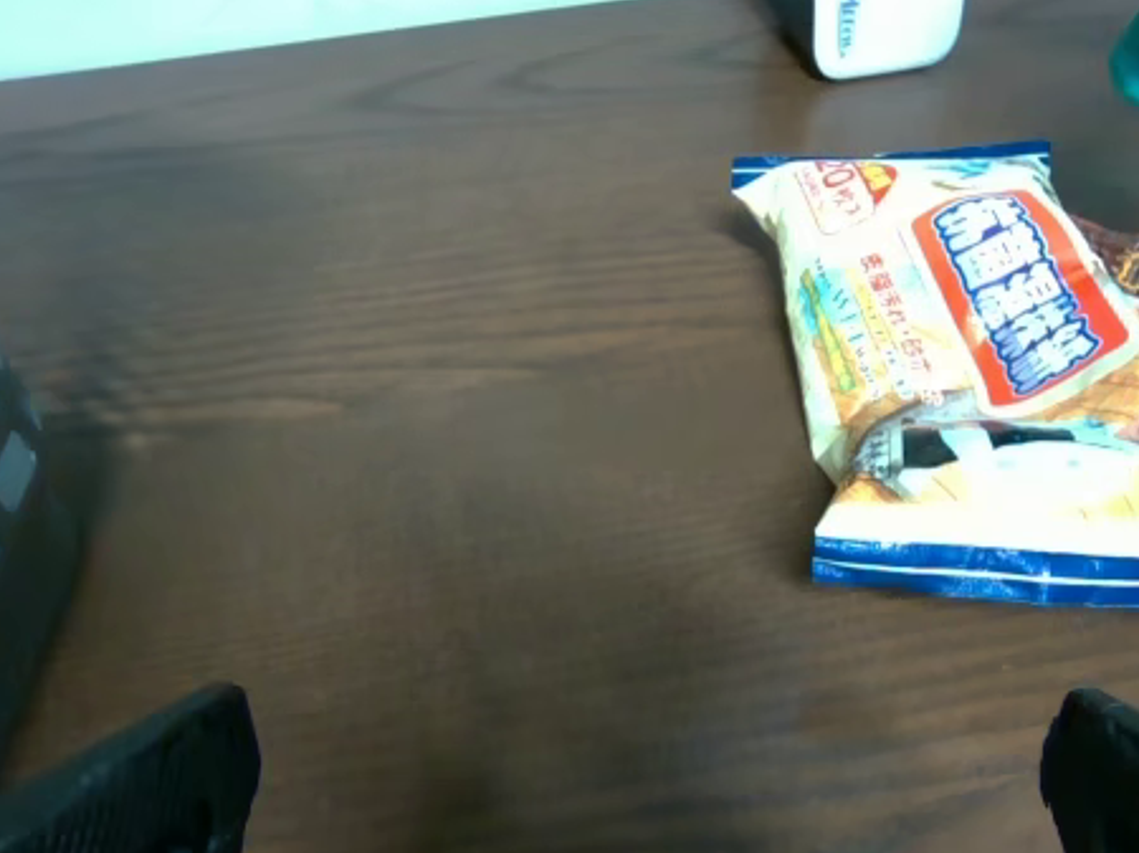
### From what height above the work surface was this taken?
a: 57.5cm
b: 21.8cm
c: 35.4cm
b: 21.8cm

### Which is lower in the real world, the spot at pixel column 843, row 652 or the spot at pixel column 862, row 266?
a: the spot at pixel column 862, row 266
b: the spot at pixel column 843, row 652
b: the spot at pixel column 843, row 652

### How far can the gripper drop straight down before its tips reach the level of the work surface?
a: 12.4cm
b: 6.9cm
a: 12.4cm

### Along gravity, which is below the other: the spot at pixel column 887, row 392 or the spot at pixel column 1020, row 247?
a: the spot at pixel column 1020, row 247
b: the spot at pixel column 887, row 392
b: the spot at pixel column 887, row 392

